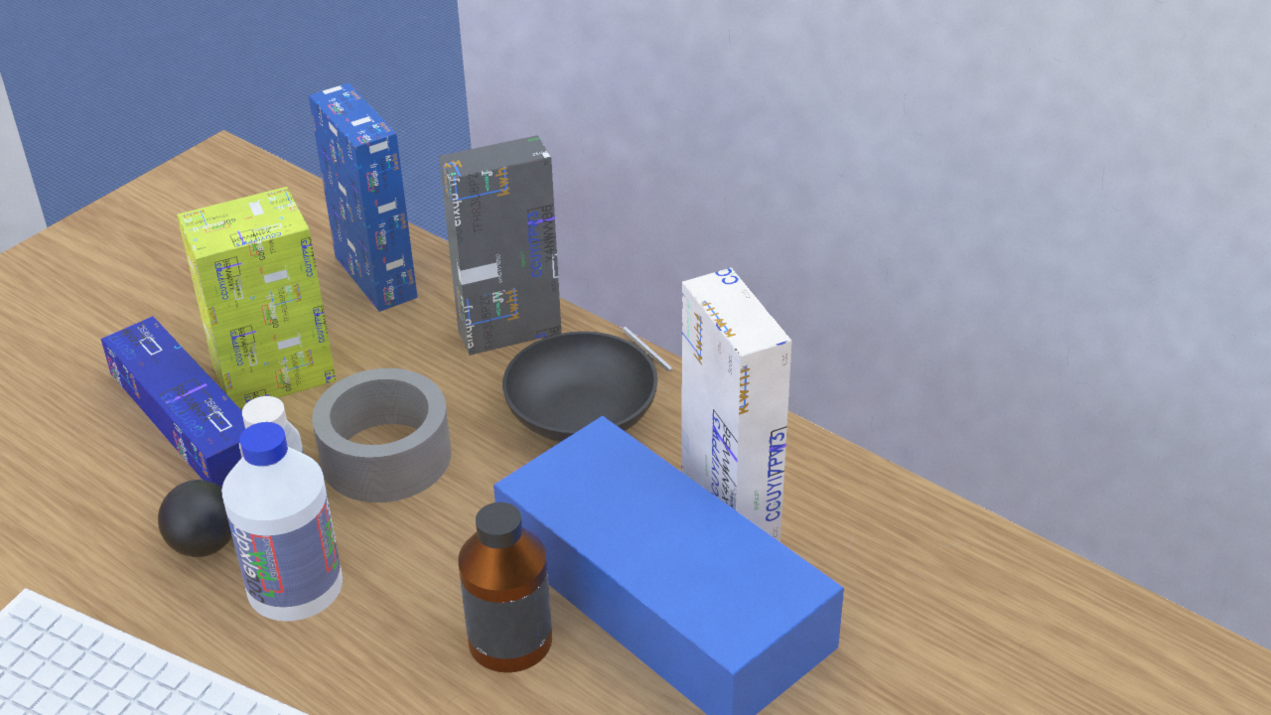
Along the optical axis, what's the offset from the bottle near (505,591) to the box near (364,196)? Answer in a sentence.
=> The box near (364,196) is farther by 0.28 m.
What's the spatial distance between point (500,511) and the box near (364,196)? Answer in a sentence.
=> That's roughly 0.39 m.
Tell me the distance from the camera to the bowl near (579,383). Answer in a sentence.
=> The depth is 1.36 m.
